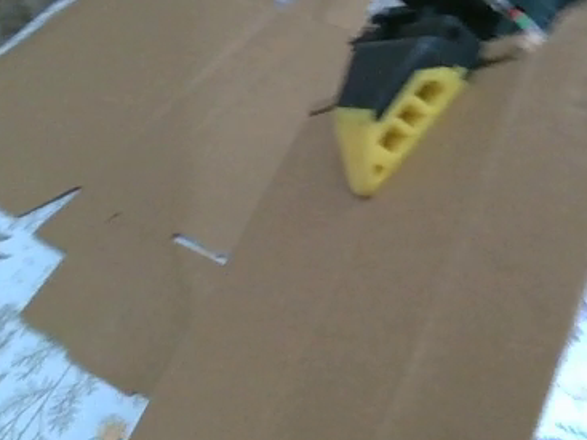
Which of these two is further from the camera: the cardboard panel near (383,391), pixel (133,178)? pixel (133,178)
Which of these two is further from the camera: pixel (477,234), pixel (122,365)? pixel (122,365)
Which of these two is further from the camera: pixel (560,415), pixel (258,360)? pixel (560,415)
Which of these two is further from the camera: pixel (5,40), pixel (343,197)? pixel (5,40)
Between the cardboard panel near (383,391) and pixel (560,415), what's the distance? 20.4 cm
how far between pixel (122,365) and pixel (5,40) 43.7 cm
